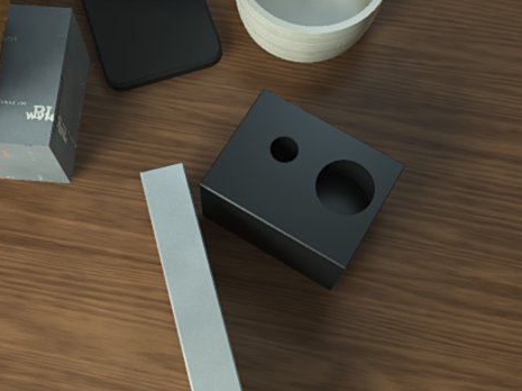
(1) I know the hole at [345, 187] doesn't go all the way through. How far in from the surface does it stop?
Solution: Approximately 2.0 cm
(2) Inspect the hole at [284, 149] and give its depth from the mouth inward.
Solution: Approximately 1.9 cm
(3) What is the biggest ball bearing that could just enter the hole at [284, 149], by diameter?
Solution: Approximately 1.5 cm
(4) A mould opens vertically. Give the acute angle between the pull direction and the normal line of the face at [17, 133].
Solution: Approximately 0°
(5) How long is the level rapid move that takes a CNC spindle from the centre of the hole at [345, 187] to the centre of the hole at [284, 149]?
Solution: Approximately 3.6 cm
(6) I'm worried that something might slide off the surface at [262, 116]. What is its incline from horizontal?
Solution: Approximately 0°
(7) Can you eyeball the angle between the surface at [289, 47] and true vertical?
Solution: Approximately 6°
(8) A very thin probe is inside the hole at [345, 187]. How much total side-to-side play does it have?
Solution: Approximately 3.0 cm
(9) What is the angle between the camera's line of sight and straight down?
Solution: Approximately 21°
